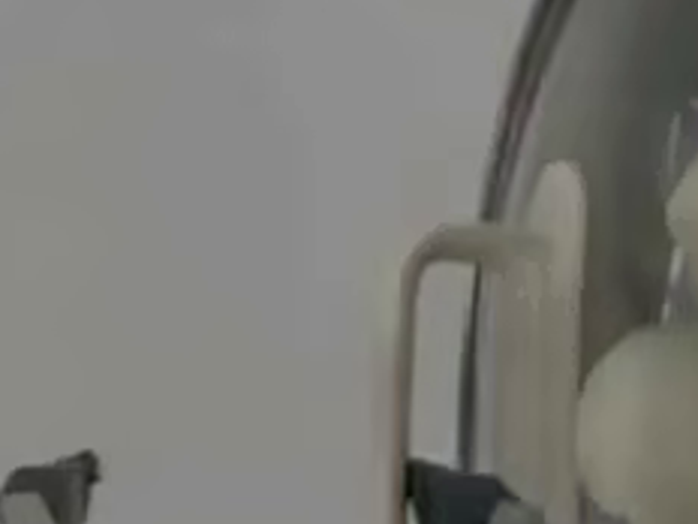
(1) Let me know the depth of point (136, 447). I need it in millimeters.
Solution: 552 millimeters
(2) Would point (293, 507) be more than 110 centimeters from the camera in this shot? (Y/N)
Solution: N
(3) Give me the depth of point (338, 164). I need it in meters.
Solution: 0.574 meters
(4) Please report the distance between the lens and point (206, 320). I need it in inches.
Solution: 22.1 inches
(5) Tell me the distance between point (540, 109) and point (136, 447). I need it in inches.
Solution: 12.0 inches
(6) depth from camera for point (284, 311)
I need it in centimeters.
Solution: 56.6 centimeters
